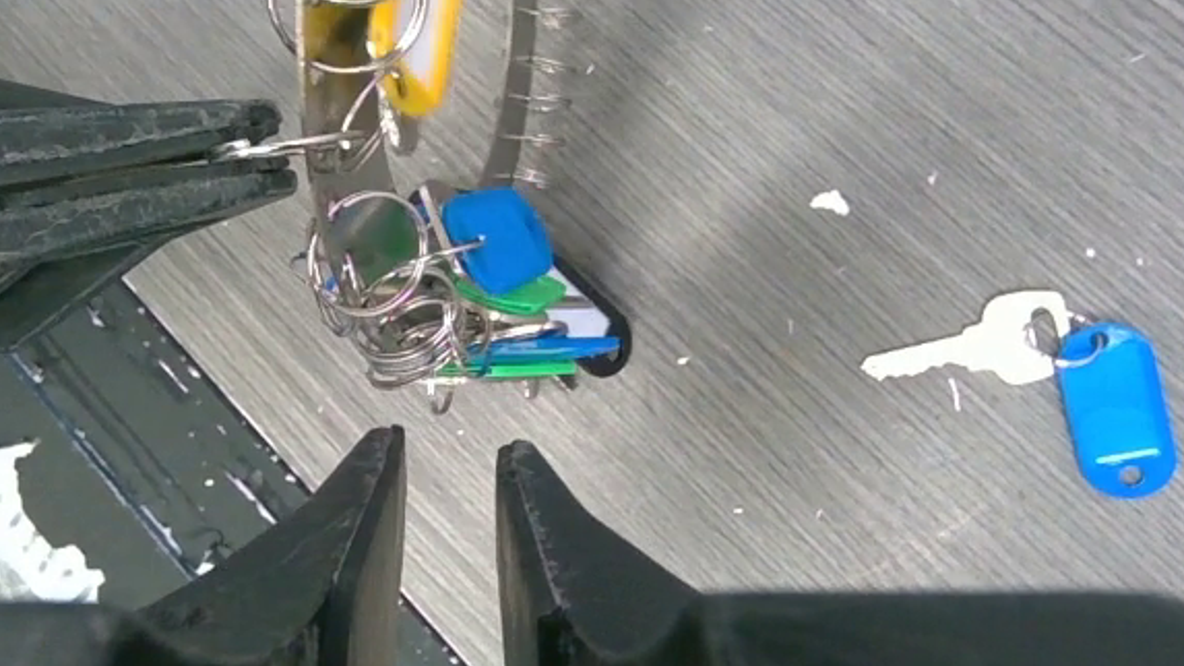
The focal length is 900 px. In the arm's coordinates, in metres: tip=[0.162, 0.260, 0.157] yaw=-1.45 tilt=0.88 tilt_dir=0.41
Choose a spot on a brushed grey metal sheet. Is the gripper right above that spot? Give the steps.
Brushed grey metal sheet: pixel (1007, 38)
Spot straight below the gripper: (600, 386)
Error right in the picture ~ 0.113 m
Error up in the picture ~ 0.098 m
Picture right, in the arm's axes = (cos(yaw), sin(yaw)) = (cos(-1.45), sin(-1.45)) = (0.121, -0.993)
Picture up, in the arm's axes = (-sin(yaw), cos(yaw)) = (0.993, 0.121)
Move = error right * picture right + error up * picture up = 0.113 * (0.121, -0.993) + 0.098 * (0.993, 0.121) = (0.111, -0.100) m
New position = tip + move = (0.162, 0.260) + (0.111, -0.100) = (0.273, 0.160) m
Length of the move = sqrt(0.111**2 + (-0.100)**2) = 0.149 m
Lined up (within 0.02 m)? 0.149 >= 0.02, so no
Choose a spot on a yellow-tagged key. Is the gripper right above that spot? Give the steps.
Yellow-tagged key: pixel (418, 85)
Spot straight below the gripper: (600, 386)
Error right in the picture ~ -0.004 m
Error up in the picture ~ 0.061 m
Picture right, in the arm's axes = (cos(yaw), sin(yaw)) = (cos(-1.45), sin(-1.45)) = (0.121, -0.993)
Picture up, in the arm's axes = (-sin(yaw), cos(yaw)) = (0.993, 0.121)
Move = error right * picture right + error up * picture up = -0.004 * (0.121, -0.993) + 0.061 * (0.993, 0.121) = (0.060, 0.011) m
New position = tip + move = (0.162, 0.260) + (0.060, 0.011) = (0.222, 0.271) m
Length of the move = sqrt(0.060**2 + 0.011**2) = 0.061 m
Lined up (within 0.02 m)? 0.061 >= 0.02, so no
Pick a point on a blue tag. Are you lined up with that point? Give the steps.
Blue tag: pixel (1110, 379)
Spot straight below the gripper: (600, 386)
Error right in the picture ~ 0.139 m
Error up in the picture ~ 0.005 m
Picture right, in the arm's axes = (cos(yaw), sin(yaw)) = (cos(-1.45), sin(-1.45)) = (0.121, -0.993)
Picture up, in the arm's axes = (-sin(yaw), cos(yaw)) = (0.993, 0.121)
Move = error right * picture right + error up * picture up = 0.139 * (0.121, -0.993) + 0.005 * (0.993, 0.121) = (0.022, -0.137) m
New position = tip + move = (0.162, 0.260) + (0.022, -0.137) = (0.184, 0.123) m
Length of the move = sqrt(0.022**2 + (-0.137)**2) = 0.139 m
Lined up (within 0.02 m)? 0.139 >= 0.02, so no
